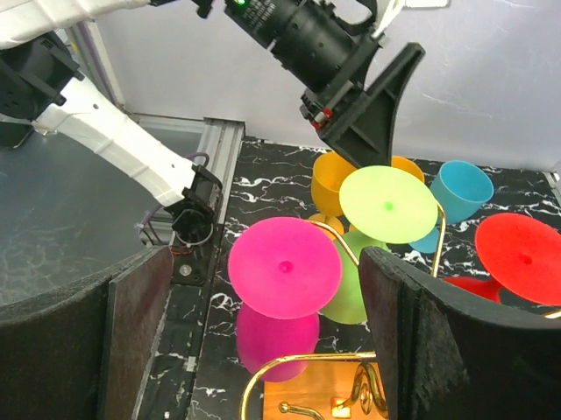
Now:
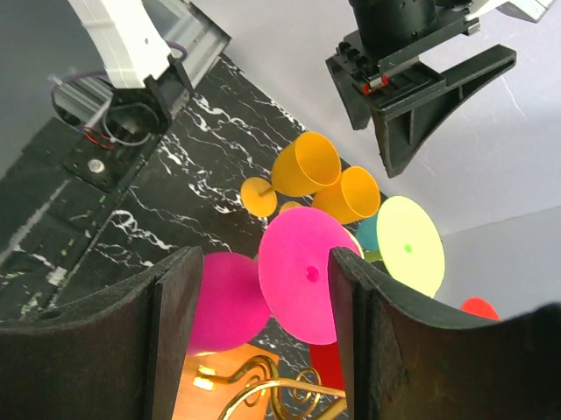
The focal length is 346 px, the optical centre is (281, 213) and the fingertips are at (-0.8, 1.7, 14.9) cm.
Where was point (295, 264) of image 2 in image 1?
[264, 266]
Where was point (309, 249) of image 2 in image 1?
[277, 250]
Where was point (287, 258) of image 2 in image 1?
[256, 267]
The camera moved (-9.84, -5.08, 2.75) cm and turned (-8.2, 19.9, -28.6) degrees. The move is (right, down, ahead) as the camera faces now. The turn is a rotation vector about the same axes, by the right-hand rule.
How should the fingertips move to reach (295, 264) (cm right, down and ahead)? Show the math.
In image 1: (264, 266)
Lens distortion: small
With the camera's turn undone = (264, 266) rotated by (8.2, -19.9, 28.6) degrees = (129, 173)
Parallax in x = 129 - 295 = -166 px
Pixels from centre = 129 - 281 = -152 px
Depth = (focal length * move right - pixels from centre * move ahead) / parallax = (346 * (-9.84) - (-152) * 2.75) / (-166) = (-3404.64 - (-418)) / (-166) = -2986.64 / (-166) = 18.0 cm
Right of the camera = (x - centre x) * depth / focal length = (295 - 281) * 18.0 / 346 = 0.7 cm
Down from the camera = (y - centre y) * depth / focal length = (264 - 213) * 18.0 / 346 = 2.7 cm
From the fingertips = (right, down, depth) - fingertips = (0.7, 2.7, 18.0) - (-0.8, 1.7, 14.9) = (1.5, 1.0, 3.1) cm
Is that point where the fingertips would close? no
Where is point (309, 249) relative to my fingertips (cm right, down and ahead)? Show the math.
In image 1: (277, 250)
Lens distortion: small
With the camera's turn undone = (277, 250) rotated by (8.2, -19.9, 28.6) degrees = (150, 165)
Parallax in x = 150 - 309 = -159 px
Pixels from centre = 150 - 281 = -131 px
Depth = (focal length * move right - pixels from centre * move ahead) / parallax = (346 * (-9.84) - (-131) * 2.75) / (-159) = (-3404.64 - (-360.25)) / (-159) = -3044.39 / (-159) = 19.1 cm
Right of the camera = (x - centre x) * depth / focal length = (309 - 281) * 19.1 / 346 = 1.5 cm
Down from the camera = (y - centre y) * depth / focal length = (249 - 213) * 19.1 / 346 = 2.0 cm
From the fingertips = (right, down, depth) - fingertips = (1.5, 2.0, 19.1) - (-0.8, 1.7, 14.9) = (2.3, 0.3, 4.2) cm
Is that point where the fingertips would close? no
